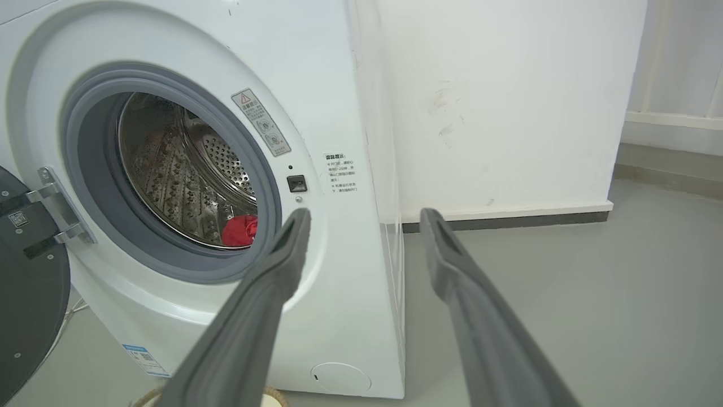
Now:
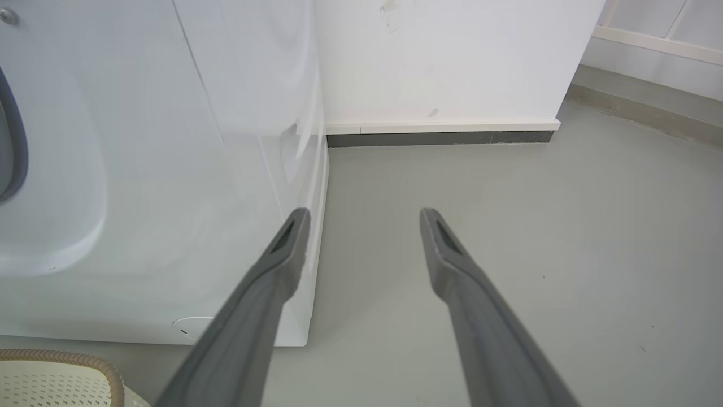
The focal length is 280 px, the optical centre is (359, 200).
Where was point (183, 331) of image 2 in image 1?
[315, 377]
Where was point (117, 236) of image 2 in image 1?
[307, 297]
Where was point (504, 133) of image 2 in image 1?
[559, 215]
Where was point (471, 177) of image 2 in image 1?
[533, 257]
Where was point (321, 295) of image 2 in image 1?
[409, 358]
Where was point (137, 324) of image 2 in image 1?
[284, 367]
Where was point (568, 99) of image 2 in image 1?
[621, 179]
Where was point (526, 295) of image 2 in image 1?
[596, 363]
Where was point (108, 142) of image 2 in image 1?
[327, 247]
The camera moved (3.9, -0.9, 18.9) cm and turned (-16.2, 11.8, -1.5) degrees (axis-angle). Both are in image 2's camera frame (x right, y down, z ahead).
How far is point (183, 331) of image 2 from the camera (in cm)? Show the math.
Same point in image 1: (315, 377)
Lens distortion: small
Without the rotation = (315, 377) rotated by (16.2, -11.8, 1.5) degrees = (259, 285)
Disparity in x = 259 - 183 = 76 px
Pixels from centre = 259 - 359 = -100 px
Depth = (focal length * move right - pixels from centre * move ahead) / disparity = (280 * 3.9 - (-100) * 18.9) / 76 = (1092 - (-1890)) / 76 = 2982 / 76 = 39.2 cm
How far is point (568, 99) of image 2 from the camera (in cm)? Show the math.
Same point in image 1: (621, 179)
Lens distortion: too large to triangulate
Depth: about 107.2 cm
